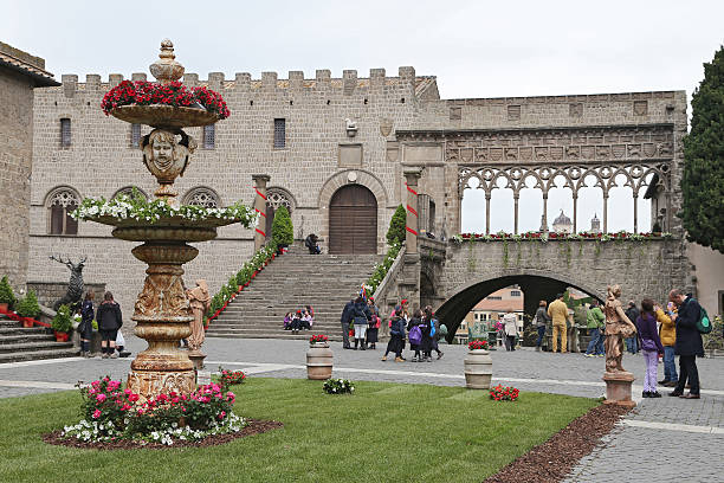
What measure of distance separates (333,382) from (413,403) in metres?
1.45

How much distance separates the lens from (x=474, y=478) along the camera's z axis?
731 cm

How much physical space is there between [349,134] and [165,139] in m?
28.1

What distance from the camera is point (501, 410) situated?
37.2 ft

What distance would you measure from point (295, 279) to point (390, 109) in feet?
34.9

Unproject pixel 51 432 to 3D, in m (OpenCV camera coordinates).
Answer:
(-3.45, 2.12, 9.19)

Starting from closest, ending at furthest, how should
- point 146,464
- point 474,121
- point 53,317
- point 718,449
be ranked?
point 146,464 → point 718,449 → point 53,317 → point 474,121

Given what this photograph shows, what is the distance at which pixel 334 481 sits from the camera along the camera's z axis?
7.07 m

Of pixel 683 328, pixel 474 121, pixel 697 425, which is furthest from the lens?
pixel 474 121

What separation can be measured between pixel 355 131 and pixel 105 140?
12.3m

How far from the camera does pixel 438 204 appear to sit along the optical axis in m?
36.6

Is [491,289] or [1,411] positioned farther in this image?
[491,289]

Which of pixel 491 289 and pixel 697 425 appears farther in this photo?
pixel 491 289

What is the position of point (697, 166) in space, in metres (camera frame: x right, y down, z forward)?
(12.53, -2.81, 30.89)

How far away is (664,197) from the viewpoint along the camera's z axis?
3584cm

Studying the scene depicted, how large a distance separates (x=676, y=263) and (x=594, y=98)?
7.80m

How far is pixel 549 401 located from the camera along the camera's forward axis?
1245cm

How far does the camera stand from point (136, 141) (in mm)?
39969

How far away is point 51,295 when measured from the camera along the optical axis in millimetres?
26078

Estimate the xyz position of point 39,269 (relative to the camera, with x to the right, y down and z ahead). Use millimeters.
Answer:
(-15481, 1335, 39719)

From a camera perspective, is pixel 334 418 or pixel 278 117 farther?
pixel 278 117

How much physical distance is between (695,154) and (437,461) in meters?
26.8

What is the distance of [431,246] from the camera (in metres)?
33.8
